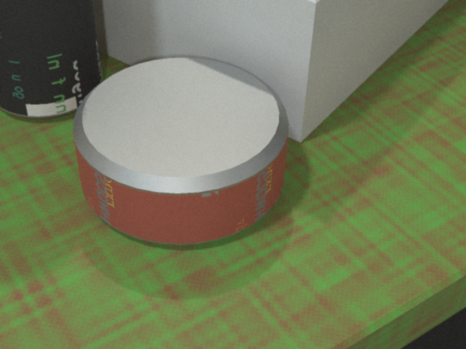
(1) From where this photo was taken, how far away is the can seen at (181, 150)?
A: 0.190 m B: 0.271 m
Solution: B: 0.271 m
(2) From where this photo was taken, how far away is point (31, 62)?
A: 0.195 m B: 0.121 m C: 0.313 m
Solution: C: 0.313 m
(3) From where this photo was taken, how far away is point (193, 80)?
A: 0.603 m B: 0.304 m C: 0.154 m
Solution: B: 0.304 m
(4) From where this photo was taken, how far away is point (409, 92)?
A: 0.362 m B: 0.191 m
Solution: A: 0.362 m
